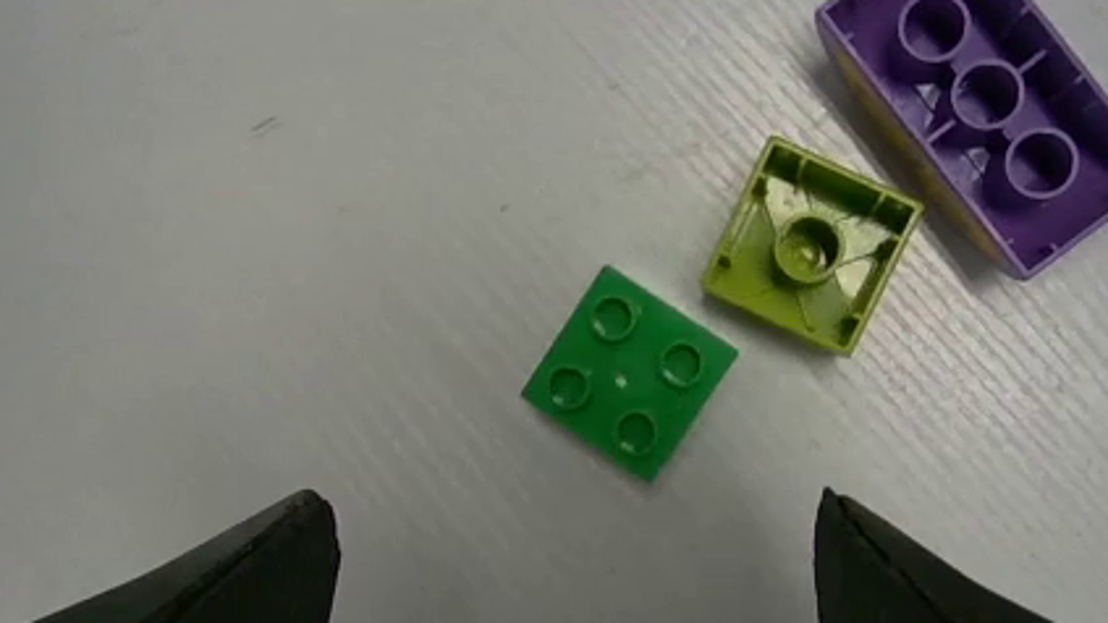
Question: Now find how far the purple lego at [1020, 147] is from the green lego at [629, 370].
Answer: They're about 3.4 in apart.

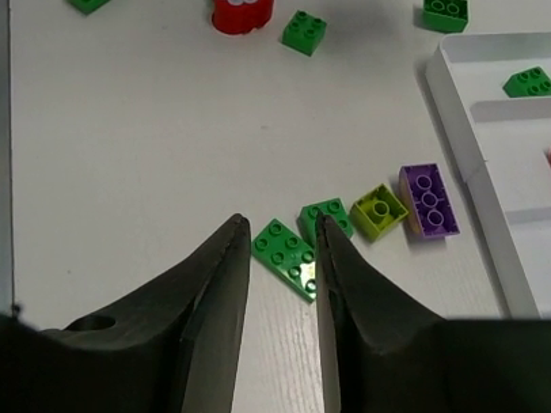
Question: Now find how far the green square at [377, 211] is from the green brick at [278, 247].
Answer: They're about 3.5 in apart.

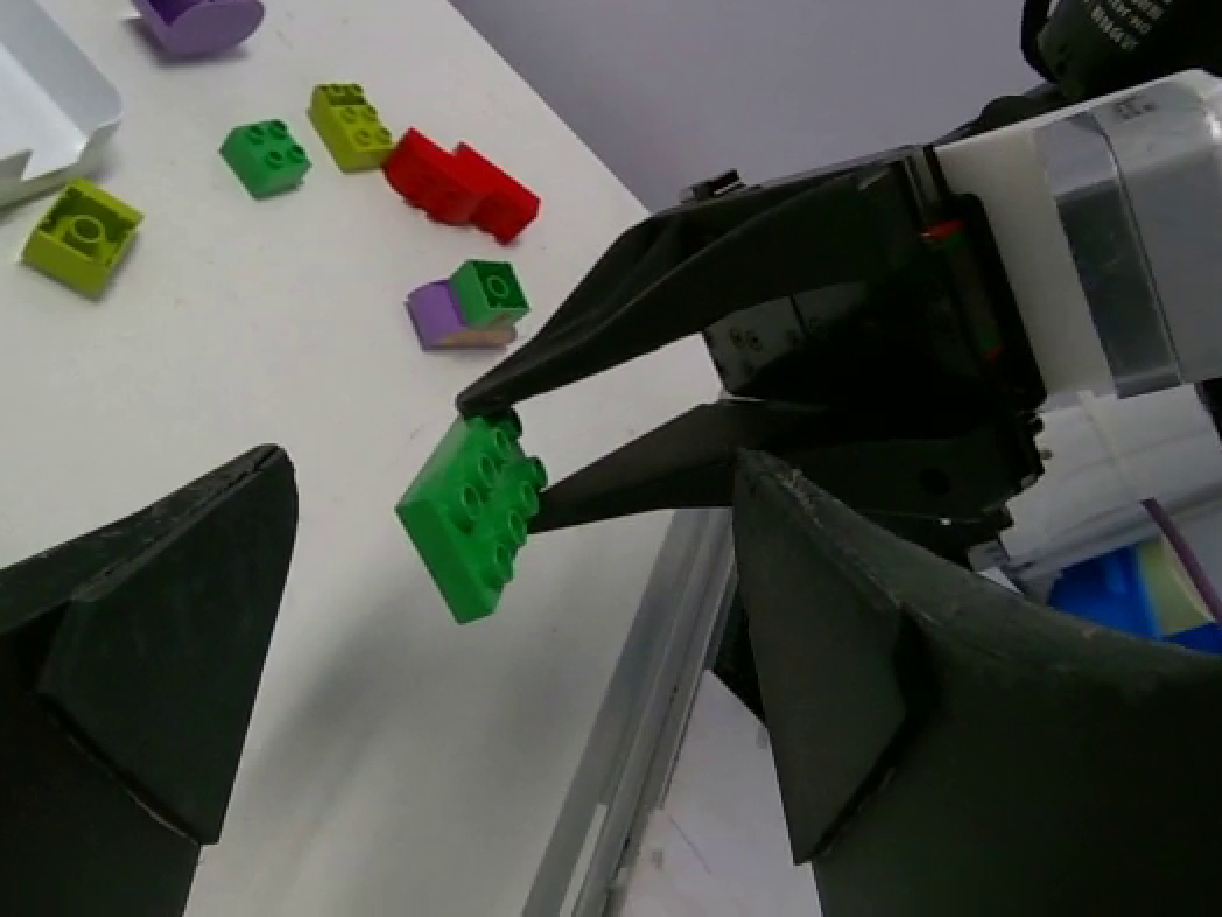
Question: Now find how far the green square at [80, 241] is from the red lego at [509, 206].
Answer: They're about 10.4 in apart.

